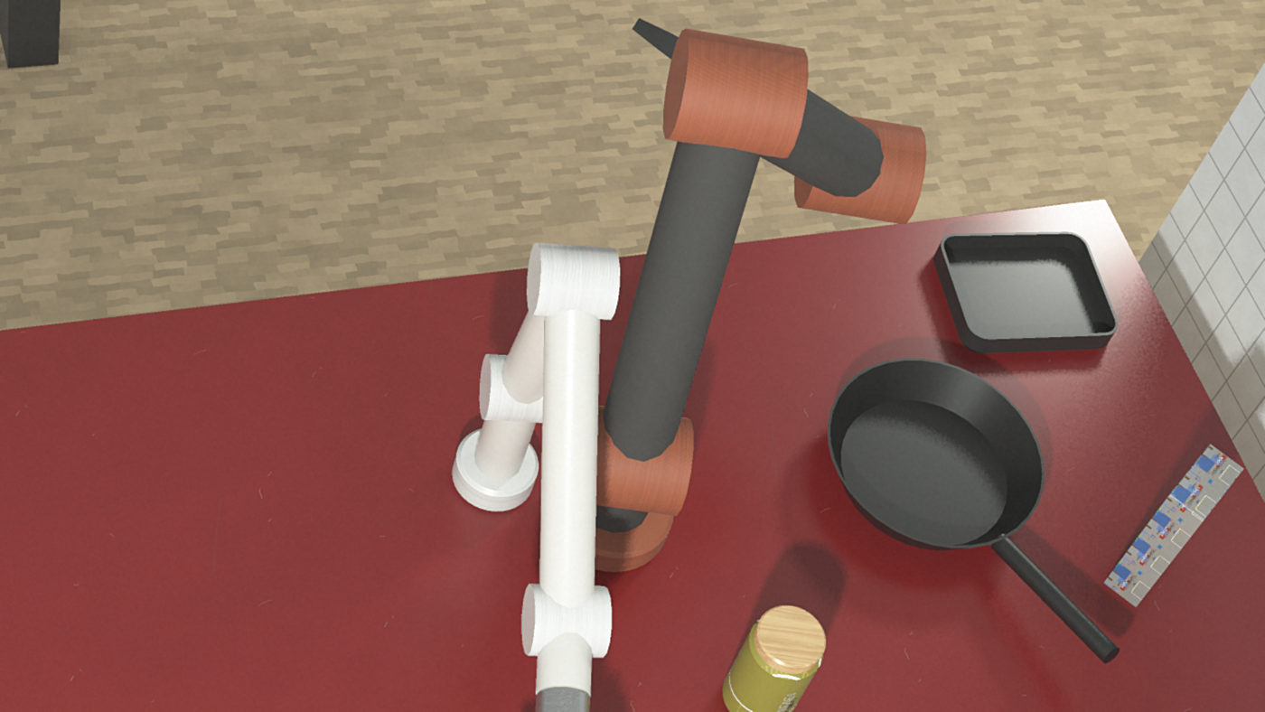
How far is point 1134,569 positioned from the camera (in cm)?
241.1

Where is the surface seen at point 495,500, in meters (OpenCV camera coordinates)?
(-0.137, 0.144, 2.317)

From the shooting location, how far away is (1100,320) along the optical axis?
8.756 ft

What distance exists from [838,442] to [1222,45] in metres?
2.11

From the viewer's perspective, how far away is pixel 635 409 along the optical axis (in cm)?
219.2

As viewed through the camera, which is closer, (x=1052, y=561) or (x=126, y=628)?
(x=126, y=628)

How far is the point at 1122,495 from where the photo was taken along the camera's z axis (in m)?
2.53

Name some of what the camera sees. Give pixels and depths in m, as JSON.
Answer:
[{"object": "tray", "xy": [1025, 292], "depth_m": 2.669}, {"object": "pan", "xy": [946, 469], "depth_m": 2.491}]

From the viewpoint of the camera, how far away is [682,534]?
2372 millimetres

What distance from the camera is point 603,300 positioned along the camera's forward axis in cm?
200.1

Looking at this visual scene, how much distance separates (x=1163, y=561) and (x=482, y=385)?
2.376 ft

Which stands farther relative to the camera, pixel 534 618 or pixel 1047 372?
pixel 1047 372

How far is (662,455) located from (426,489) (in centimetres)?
26.1

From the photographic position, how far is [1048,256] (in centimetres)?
271.0

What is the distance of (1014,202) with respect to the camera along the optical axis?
3.92 meters

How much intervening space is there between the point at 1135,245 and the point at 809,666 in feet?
6.39

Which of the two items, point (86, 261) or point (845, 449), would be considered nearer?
point (845, 449)

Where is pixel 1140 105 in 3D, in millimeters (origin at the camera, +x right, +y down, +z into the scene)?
(904, -446, 4132)
